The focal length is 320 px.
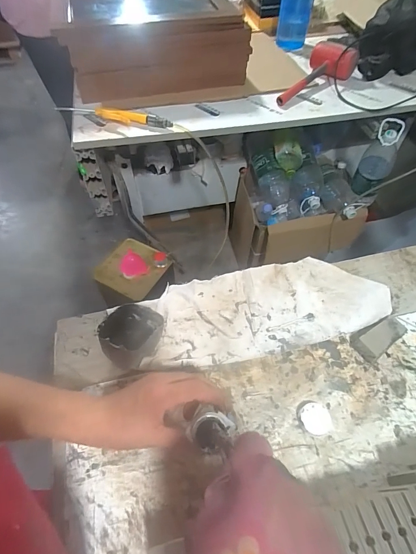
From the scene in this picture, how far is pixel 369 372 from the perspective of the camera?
41.4cm

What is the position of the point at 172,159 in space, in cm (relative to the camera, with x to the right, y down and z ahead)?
(-13.3, -44.5, 120.5)

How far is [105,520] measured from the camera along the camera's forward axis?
0.321 m

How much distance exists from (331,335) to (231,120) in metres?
0.641

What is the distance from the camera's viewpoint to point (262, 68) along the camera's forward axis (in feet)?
3.675

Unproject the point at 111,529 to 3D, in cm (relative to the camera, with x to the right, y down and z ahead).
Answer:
(-9.6, 25.1, 31.6)

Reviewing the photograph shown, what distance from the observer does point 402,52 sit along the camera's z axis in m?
0.913

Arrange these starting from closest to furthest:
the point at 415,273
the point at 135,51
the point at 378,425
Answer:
1. the point at 378,425
2. the point at 415,273
3. the point at 135,51

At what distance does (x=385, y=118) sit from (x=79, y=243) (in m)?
1.548

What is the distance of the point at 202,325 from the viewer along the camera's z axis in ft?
1.487

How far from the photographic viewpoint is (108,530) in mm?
316

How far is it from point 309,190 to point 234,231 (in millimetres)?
455

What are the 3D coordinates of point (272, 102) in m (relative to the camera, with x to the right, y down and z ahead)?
(0.181, -0.491, 0.892)

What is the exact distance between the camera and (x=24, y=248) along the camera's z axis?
183.7 centimetres

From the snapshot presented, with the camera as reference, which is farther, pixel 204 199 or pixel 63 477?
pixel 204 199

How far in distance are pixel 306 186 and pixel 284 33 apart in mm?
516

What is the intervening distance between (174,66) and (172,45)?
0.055m

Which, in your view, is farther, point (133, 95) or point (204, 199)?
point (204, 199)

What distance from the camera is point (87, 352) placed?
430 millimetres

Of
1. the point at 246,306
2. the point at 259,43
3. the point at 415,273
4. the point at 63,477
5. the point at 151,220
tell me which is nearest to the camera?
the point at 63,477

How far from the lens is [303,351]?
427 mm

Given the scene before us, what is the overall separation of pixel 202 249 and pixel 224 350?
1.335 meters

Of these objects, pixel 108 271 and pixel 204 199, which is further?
pixel 204 199
